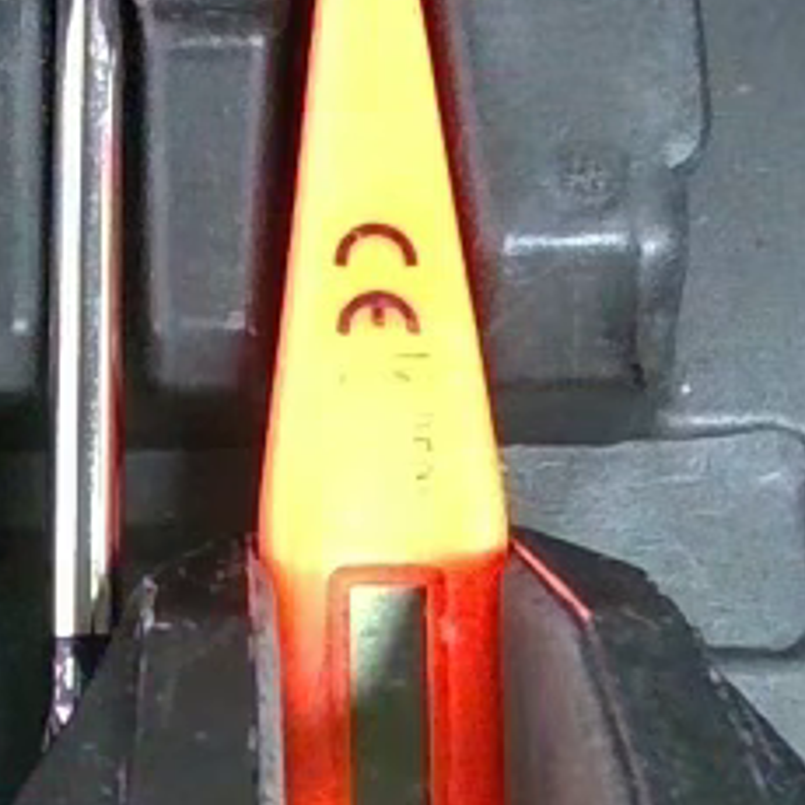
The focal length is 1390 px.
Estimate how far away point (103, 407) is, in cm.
9.7
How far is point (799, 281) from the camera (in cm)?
11.5
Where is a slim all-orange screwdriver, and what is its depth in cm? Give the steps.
Position in the image: (386, 502)
Opposite edges: (269, 488), (503, 481)
Size in pixels = sqrt((503 - 269)**2 + (488 - 481)**2) = 234 px
Real size ~ 1.6 cm
Depth = focal length * real size / size in pixels = 1390 * 1.6 / 234 = 9.5 cm
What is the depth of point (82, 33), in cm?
10.0
